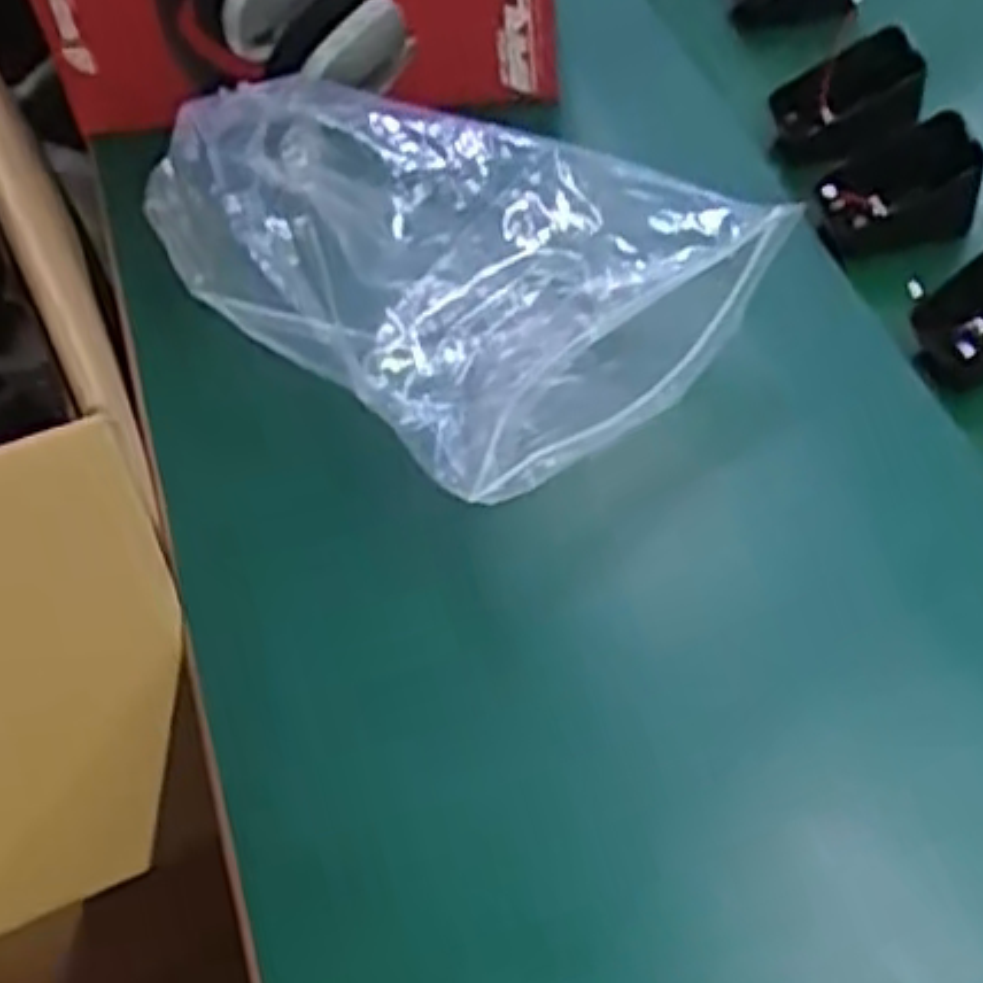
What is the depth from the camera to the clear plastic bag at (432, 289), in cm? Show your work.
Opposite edges: (146, 181), (726, 342)
Physical size across the view: about 24.0 cm
Size in the image = sqrt((726 - 146)^2 + (342 - 181)^2) = 602 px
Focal length: about 1300 px
Distance from the camera = focal length * physical size / size in the image = 1300 * 24.0 / 602 = 51.8 cm
